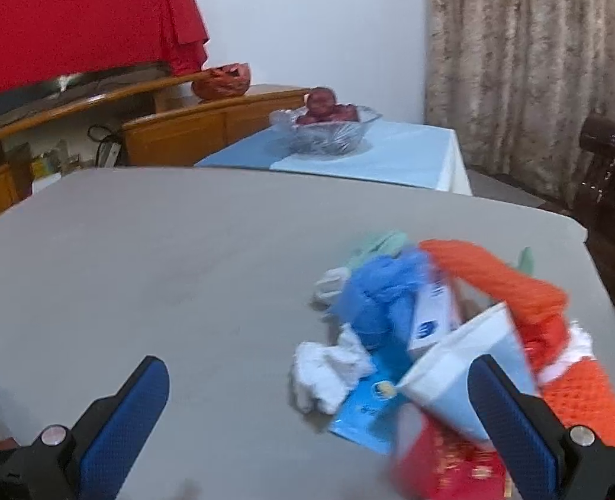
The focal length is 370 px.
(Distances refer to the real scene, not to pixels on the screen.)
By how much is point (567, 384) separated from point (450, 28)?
8.530ft

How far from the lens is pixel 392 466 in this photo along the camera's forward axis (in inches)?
8.33

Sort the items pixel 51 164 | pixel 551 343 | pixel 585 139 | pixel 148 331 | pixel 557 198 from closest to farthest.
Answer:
pixel 551 343, pixel 148 331, pixel 585 139, pixel 51 164, pixel 557 198

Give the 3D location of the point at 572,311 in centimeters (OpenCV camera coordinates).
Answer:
(29.1, 6.6, 32.1)

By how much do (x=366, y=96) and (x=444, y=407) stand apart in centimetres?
234.4

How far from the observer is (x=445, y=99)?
7.618ft

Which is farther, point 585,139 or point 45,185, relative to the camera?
point 45,185

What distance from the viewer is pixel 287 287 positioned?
1.308ft

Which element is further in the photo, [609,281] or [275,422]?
[609,281]

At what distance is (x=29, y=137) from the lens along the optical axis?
1.252m

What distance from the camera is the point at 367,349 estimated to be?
296 millimetres

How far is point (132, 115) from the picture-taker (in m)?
1.393

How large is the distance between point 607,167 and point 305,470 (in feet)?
4.611

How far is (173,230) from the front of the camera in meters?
0.534

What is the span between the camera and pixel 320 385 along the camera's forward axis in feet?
0.762

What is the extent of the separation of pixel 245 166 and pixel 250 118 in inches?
29.73

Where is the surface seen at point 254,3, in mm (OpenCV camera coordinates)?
(-283, -1274, 1566)

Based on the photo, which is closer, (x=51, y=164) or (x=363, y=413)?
(x=363, y=413)

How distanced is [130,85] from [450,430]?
1402 mm

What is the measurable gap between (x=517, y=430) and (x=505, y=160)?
2433mm

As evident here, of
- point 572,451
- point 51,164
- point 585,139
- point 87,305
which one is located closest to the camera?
point 572,451

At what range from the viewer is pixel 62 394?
0.267 meters

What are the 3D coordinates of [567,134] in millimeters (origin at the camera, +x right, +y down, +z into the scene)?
(1468, -671, 1615)
